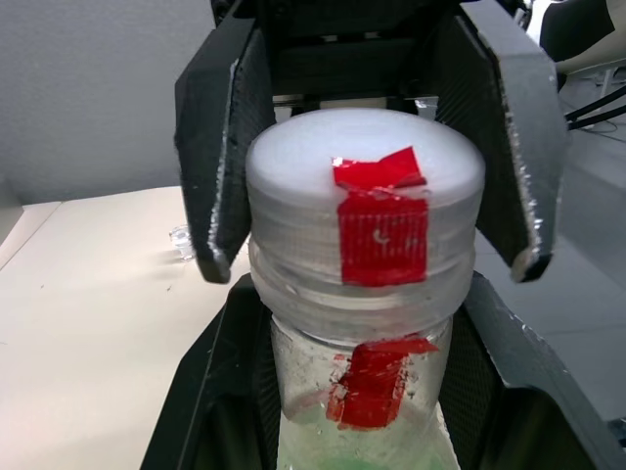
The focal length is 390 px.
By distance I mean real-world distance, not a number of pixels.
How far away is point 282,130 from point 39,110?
2.153 feet

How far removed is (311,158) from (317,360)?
1.24 inches

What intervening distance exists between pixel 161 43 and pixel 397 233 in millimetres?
576

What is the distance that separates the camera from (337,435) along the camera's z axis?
6.9 cm

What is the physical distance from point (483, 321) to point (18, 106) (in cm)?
69.7

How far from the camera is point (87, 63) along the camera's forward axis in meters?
0.523

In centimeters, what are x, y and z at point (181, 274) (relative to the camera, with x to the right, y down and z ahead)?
(-12.9, 3.8, 38.0)

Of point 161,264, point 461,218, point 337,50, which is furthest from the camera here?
point 161,264

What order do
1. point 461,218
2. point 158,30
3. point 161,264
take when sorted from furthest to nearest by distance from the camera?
1. point 158,30
2. point 161,264
3. point 461,218

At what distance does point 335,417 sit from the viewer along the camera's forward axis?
6.7 cm

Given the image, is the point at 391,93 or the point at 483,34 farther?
the point at 391,93

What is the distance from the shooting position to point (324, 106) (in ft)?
0.355

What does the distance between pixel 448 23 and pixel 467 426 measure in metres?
0.074

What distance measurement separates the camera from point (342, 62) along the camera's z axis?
95mm

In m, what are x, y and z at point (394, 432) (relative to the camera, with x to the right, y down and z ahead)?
(0.015, 0.035, 0.069)

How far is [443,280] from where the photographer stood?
5.7 cm

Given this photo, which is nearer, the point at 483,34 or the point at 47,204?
the point at 483,34

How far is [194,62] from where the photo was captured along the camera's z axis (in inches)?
2.61

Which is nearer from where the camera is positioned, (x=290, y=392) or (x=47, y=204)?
(x=290, y=392)

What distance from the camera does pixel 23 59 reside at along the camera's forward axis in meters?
0.518

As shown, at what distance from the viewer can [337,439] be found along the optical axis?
70 mm

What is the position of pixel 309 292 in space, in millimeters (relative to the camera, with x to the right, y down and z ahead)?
(-1, 8, 56)
